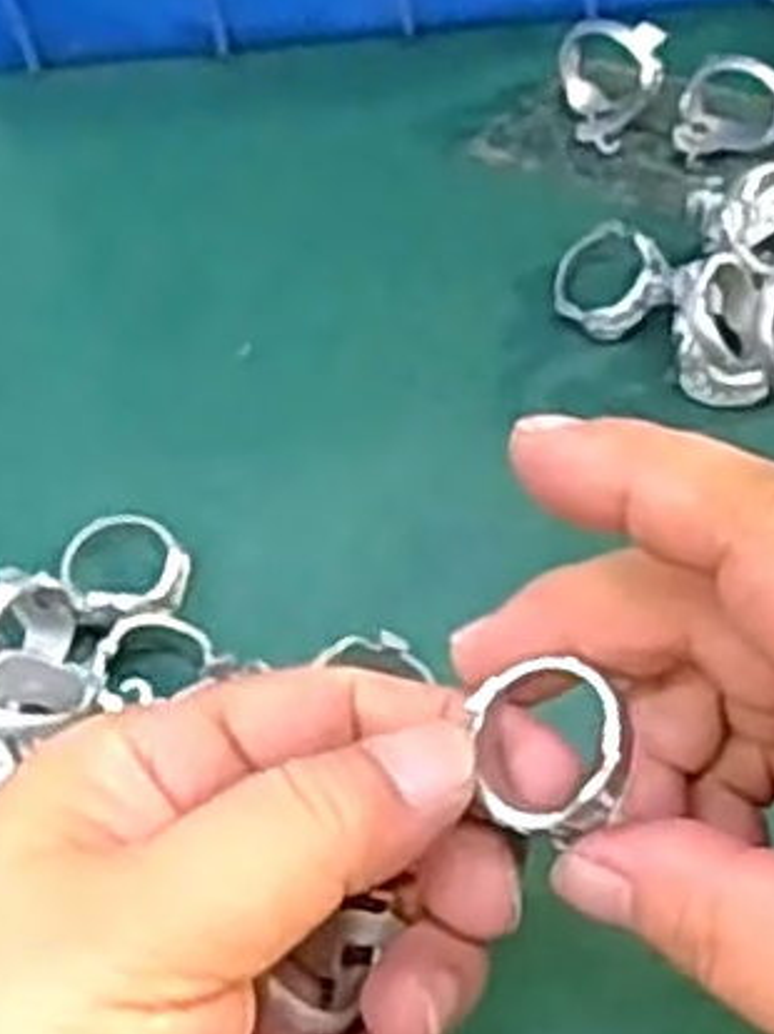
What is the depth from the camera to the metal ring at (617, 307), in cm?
37.0
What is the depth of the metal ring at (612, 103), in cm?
39.8
